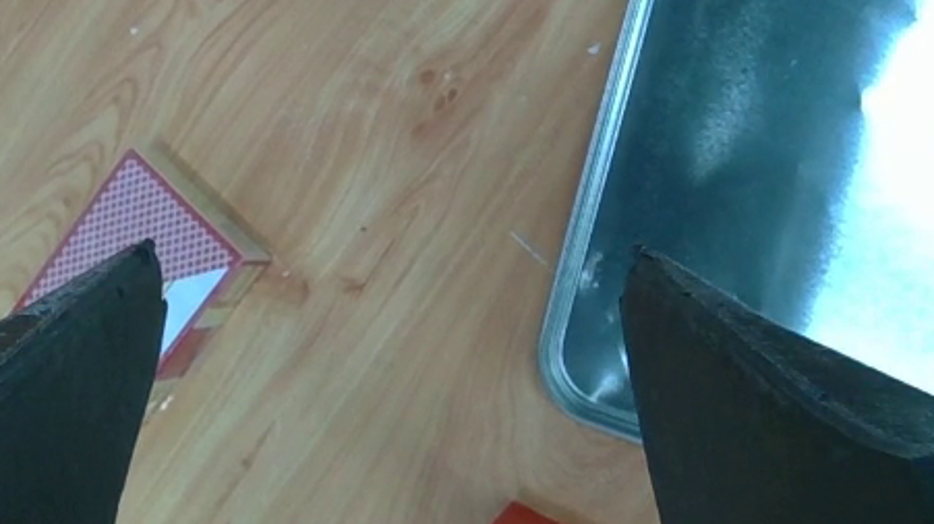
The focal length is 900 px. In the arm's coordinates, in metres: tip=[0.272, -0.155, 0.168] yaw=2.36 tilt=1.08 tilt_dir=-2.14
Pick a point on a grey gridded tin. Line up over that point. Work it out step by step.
Grey gridded tin: pixel (928, 137)
Spot straight below the gripper: (565, 284)
Error right in the image ≈ 0.107 m
Error up in the image ≈ 0.043 m
Image right, in the arm's axes = (cos(yaw), sin(yaw)) = (cos(2.36), sin(2.36)) = (-0.710, 0.704)
Image up, in the arm's axes = (-sin(yaw), cos(yaw)) = (-0.704, -0.710)
Move = error right × image right + error up × image up = 0.107 × (-0.710, 0.704) + 0.043 × (-0.704, -0.710) = (-0.106, 0.045) m
New position = tip + move = (0.272, -0.155) + (-0.106, 0.045) = (0.166, -0.110) m
Length of the move = √((-0.106)² + 0.045²) = 0.115 m
Lined up already (within 0.02 m)? 0.115 ≥ 0.02, so no
